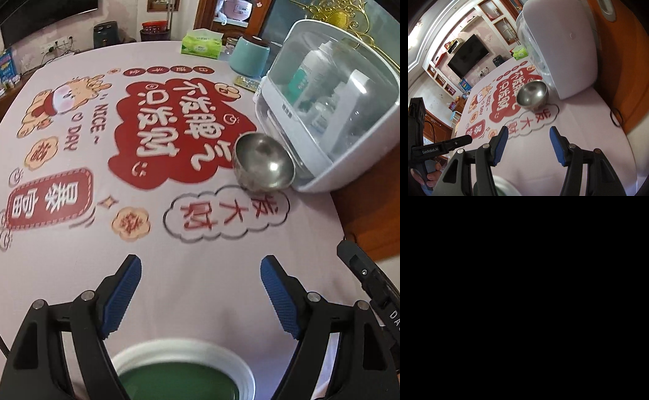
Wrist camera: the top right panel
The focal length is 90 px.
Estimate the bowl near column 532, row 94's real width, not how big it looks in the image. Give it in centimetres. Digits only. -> 10.5
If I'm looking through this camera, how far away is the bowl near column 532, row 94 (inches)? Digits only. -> 12.2
